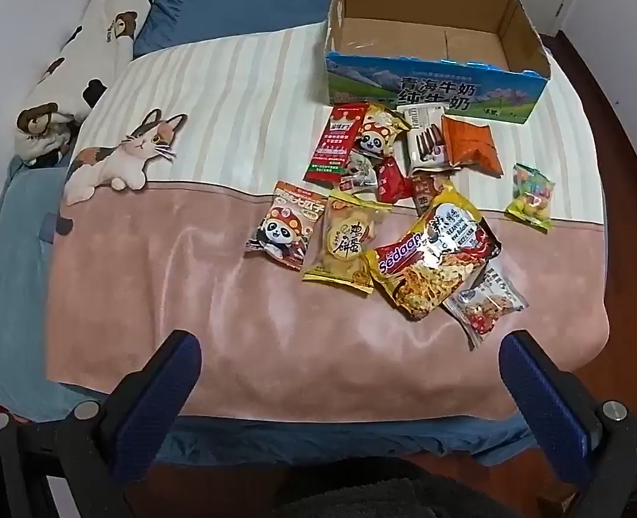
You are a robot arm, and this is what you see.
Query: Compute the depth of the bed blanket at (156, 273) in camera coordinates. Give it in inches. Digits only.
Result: 17.2
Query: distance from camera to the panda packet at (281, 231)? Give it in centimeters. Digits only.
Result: 44.4
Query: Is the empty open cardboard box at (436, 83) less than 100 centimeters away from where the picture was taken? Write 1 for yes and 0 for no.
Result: 1
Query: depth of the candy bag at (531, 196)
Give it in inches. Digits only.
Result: 17.2
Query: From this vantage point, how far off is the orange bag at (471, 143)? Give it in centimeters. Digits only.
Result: 42.9
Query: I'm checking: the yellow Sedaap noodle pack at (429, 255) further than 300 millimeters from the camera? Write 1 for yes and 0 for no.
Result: 1
